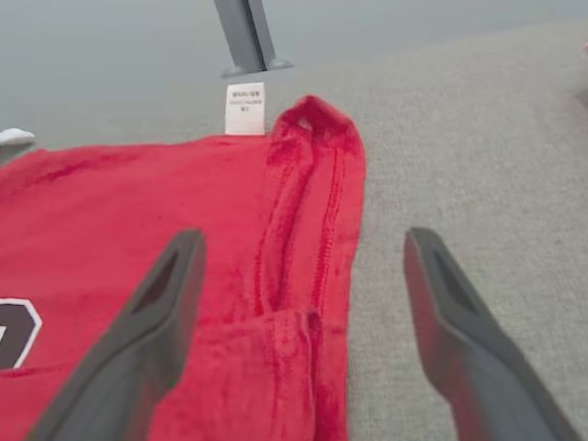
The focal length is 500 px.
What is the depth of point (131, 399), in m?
0.068
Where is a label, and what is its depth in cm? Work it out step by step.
Location: (247, 96)
Edge pixels: (244, 83), (244, 134)
Apparent size = 134 - 83 = 51 px
Physical size: about 3.1 cm
Depth = focal length * physical size / apparent size = 500 * 3.1 / 51 = 30.4 cm
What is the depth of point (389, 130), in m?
0.297
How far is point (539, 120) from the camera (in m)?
0.274
